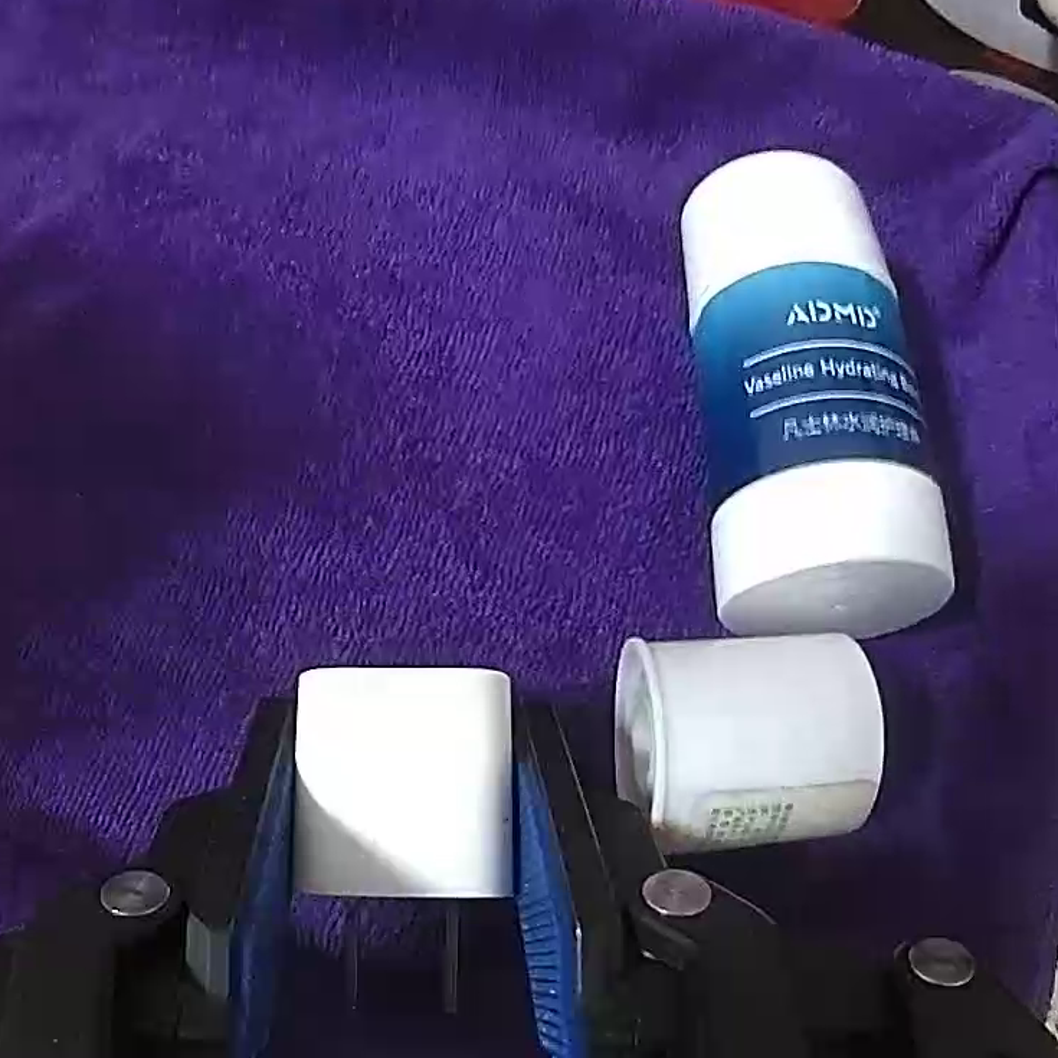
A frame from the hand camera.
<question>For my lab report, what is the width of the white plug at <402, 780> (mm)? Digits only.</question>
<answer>26</answer>
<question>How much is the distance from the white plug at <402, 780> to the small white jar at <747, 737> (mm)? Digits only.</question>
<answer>42</answer>
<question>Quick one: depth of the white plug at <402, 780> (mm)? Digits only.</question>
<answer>101</answer>
